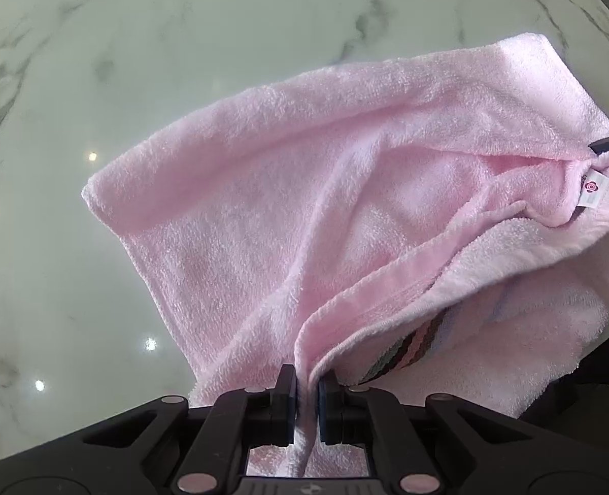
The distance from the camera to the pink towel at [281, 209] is 189 mm.
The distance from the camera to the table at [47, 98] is 209 mm.
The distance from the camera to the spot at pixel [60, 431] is 161 mm.
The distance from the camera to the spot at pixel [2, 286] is 177 mm.
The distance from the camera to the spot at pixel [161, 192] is 176 mm.
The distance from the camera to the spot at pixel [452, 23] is 252 mm.
